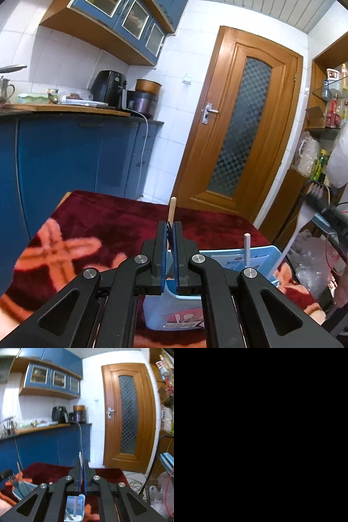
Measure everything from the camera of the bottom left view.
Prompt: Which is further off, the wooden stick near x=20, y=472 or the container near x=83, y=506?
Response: Between the container near x=83, y=506 and the wooden stick near x=20, y=472, the one that lies farther from the camera is the wooden stick.

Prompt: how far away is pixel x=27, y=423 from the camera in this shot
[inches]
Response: In camera coordinates, pixel x=27, y=423 has a depth of 37.2 inches.

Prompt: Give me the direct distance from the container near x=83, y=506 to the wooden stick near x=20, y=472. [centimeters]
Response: The distance of the container near x=83, y=506 from the wooden stick near x=20, y=472 is about 19.2 centimeters.

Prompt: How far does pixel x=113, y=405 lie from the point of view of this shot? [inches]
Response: The z-distance from the camera to pixel x=113, y=405 is 45.7 inches.

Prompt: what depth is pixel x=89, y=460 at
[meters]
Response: Seen from the camera, pixel x=89, y=460 lies at a depth of 1.648 meters.

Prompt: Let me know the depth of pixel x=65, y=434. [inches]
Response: Pixel x=65, y=434 is at a depth of 40.0 inches.

